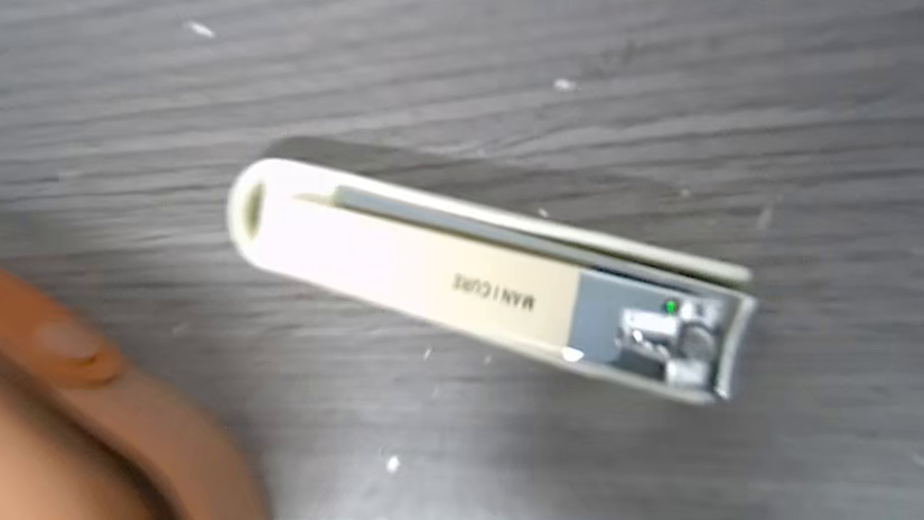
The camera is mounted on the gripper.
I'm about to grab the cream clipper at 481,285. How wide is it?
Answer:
About 2.1 centimeters.
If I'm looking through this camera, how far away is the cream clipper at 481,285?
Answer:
That's 11.9 centimeters.
